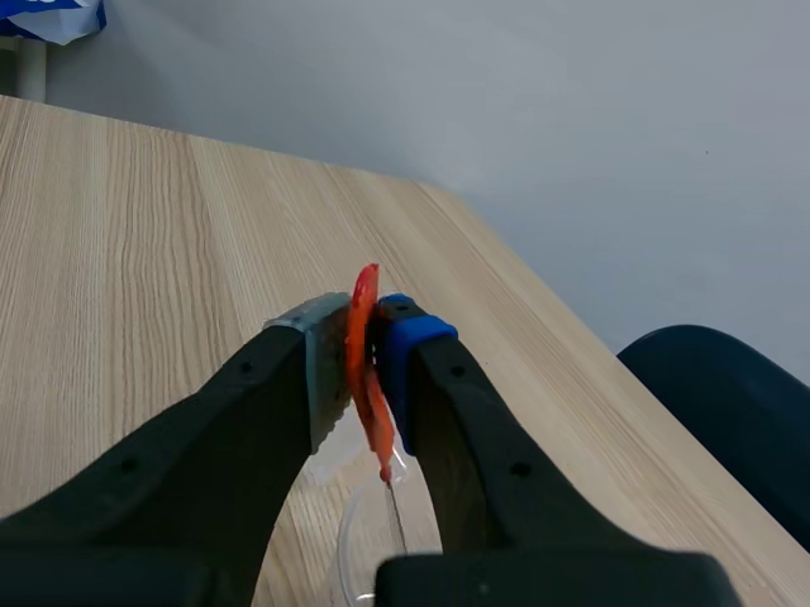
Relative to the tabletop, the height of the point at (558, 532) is twenty centimetres.
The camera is twenty-four centimetres above the tabletop.
